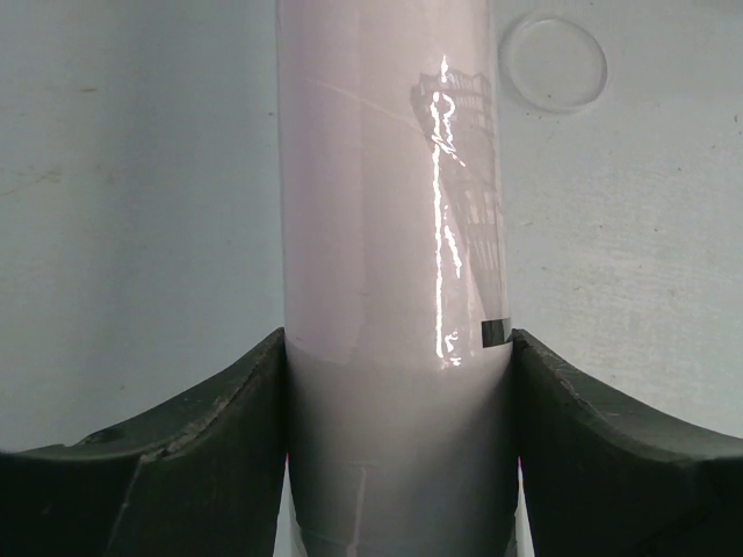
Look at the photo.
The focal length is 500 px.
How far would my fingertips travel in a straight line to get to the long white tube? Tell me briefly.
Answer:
Measured at the fingertips, my distance to the long white tube is 1.9 inches.
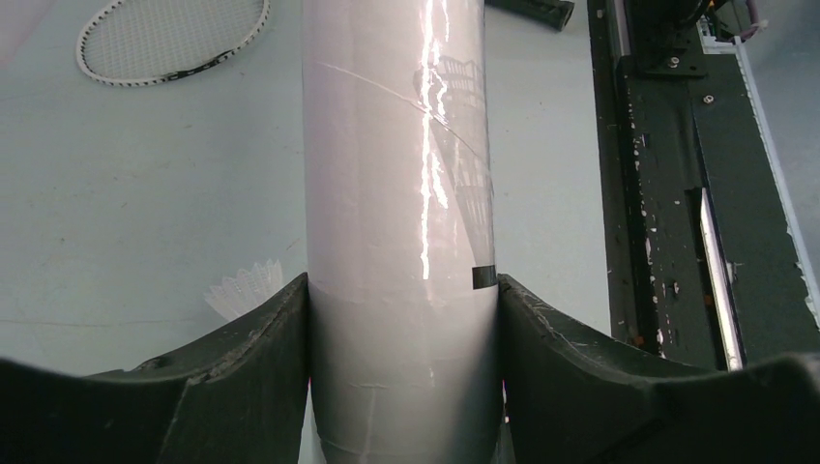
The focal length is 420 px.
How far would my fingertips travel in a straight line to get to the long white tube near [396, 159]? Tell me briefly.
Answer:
Measured at the fingertips, my distance to the long white tube near [396, 159] is 2.2 inches.
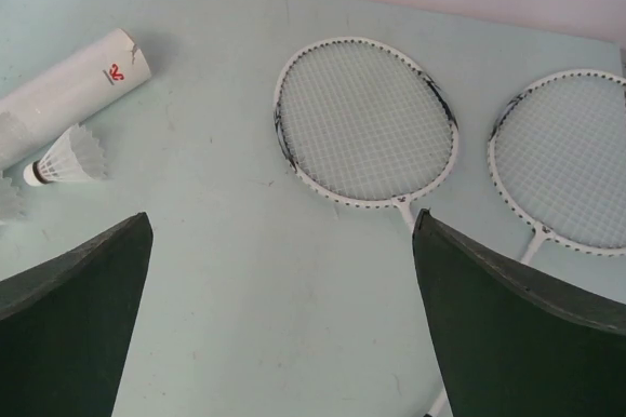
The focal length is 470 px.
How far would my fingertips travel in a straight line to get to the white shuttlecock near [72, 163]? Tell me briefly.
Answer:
Measured at the fingertips, my distance to the white shuttlecock near [72, 163] is 14.9 inches.
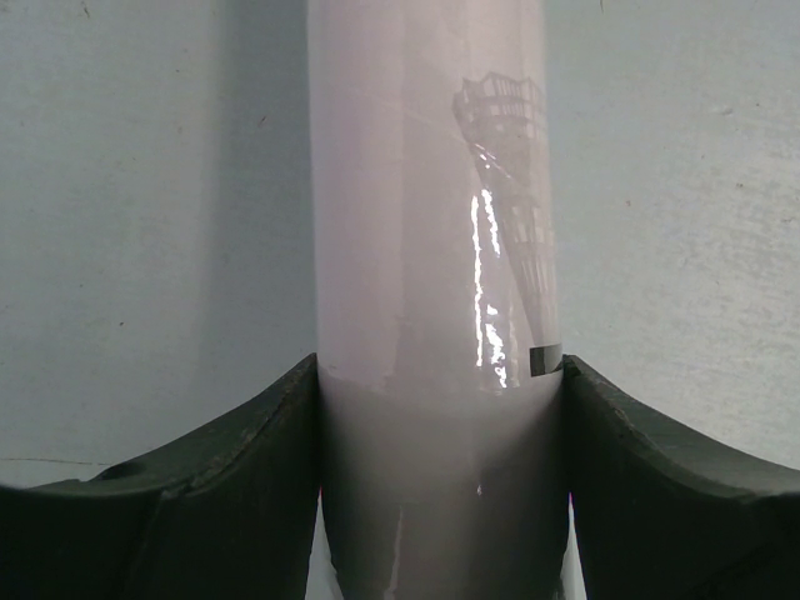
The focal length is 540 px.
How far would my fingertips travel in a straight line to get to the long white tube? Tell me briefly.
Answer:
Measured at the fingertips, my distance to the long white tube is 2.1 inches.
